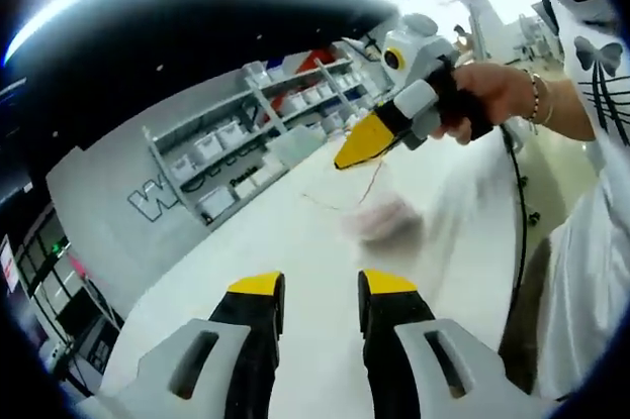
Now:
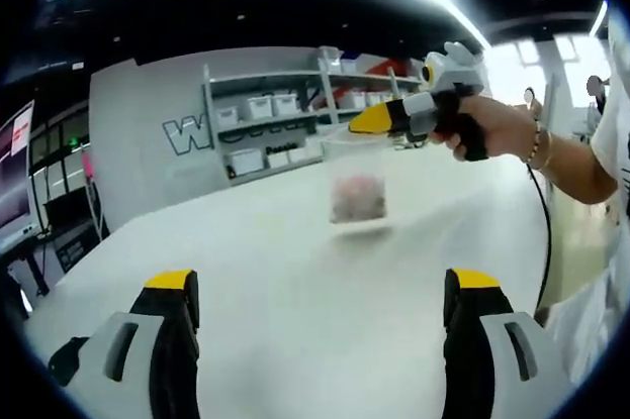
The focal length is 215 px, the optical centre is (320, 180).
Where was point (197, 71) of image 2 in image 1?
[138, 135]
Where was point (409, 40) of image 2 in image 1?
[326, 26]
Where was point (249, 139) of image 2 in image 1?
[210, 180]
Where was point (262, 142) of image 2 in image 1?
[224, 178]
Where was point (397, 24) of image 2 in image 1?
[309, 15]
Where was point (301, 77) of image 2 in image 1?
[236, 102]
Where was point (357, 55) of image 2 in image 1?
[281, 59]
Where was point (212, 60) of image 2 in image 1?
[148, 118]
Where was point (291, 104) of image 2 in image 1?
[236, 131]
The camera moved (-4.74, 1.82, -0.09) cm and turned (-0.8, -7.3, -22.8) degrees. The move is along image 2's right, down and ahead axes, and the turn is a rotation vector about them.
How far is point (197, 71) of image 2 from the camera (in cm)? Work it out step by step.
Same point in image 1: (138, 135)
Lens distortion: too large to triangulate
Estimated depth ~ 260.4 cm
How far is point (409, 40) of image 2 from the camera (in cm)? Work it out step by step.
Same point in image 1: (326, 26)
Lens distortion: too large to triangulate
Estimated depth ~ 392.5 cm
